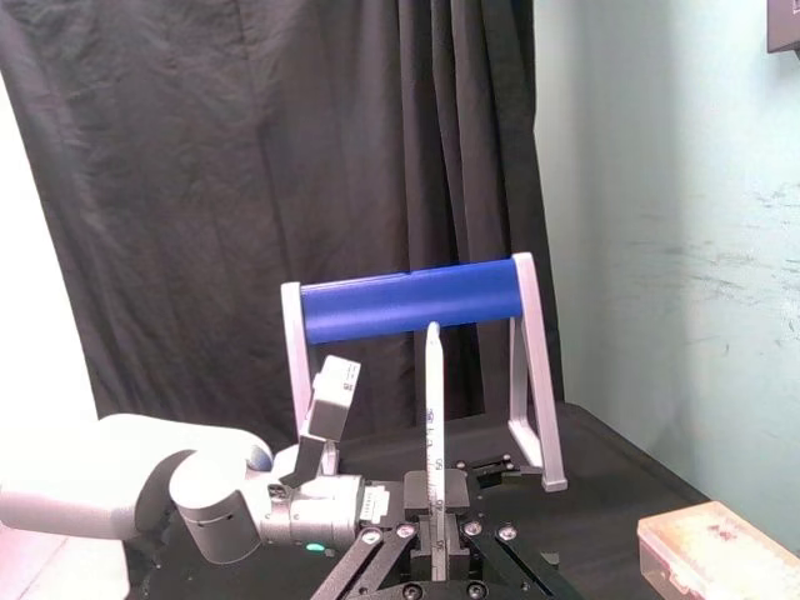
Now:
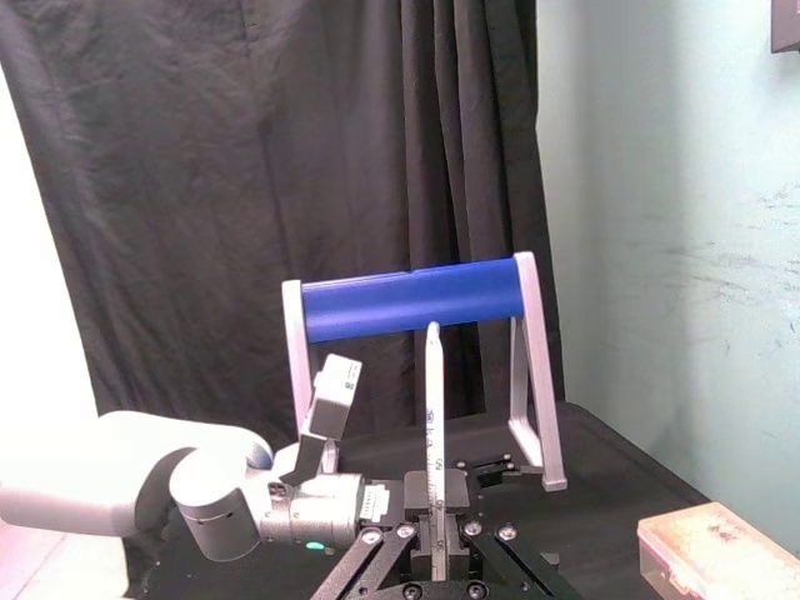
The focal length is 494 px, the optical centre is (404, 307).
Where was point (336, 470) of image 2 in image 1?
[336, 472]
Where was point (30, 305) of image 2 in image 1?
[29, 309]
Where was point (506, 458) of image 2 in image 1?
[506, 458]
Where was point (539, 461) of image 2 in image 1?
[539, 462]
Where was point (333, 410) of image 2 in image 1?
[332, 411]
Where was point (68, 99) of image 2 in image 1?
[66, 103]
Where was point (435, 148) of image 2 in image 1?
[433, 149]
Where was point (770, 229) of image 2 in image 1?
[768, 228]
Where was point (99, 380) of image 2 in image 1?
[98, 383]
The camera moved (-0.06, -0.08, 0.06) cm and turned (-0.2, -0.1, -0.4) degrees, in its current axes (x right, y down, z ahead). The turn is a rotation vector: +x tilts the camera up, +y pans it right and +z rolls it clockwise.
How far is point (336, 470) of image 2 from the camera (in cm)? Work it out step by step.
In image 1: (336, 472)
Lens distortion: small
Corrected for the turn = (336, 472) rotated by (0.2, 0.1, 0.4) degrees = (336, 470)
Parallax in x = 336 - 336 = 0 px, too small to triangulate
Depth ~ 68.9 cm
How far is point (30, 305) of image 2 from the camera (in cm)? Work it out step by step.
In image 1: (29, 309)
Lens distortion: small
Corrected for the turn = (29, 309) rotated by (0.2, 0.1, 0.4) degrees = (30, 305)
Parallax in x = 30 - 30 = 0 px, too small to triangulate
Depth ~ 134.3 cm
